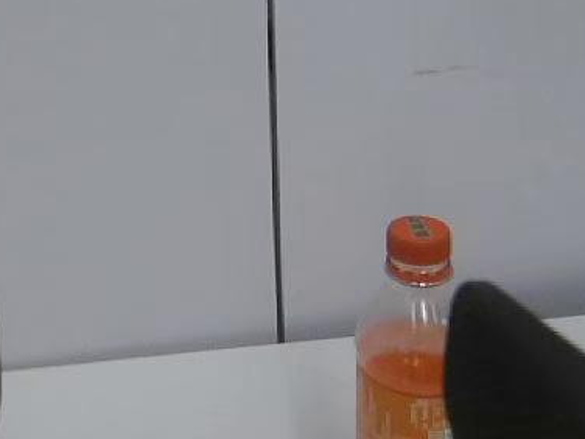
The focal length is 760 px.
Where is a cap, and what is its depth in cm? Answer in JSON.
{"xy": [417, 240], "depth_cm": 35.7}
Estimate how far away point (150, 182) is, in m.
0.64
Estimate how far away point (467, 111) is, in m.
0.65
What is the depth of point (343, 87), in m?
0.63
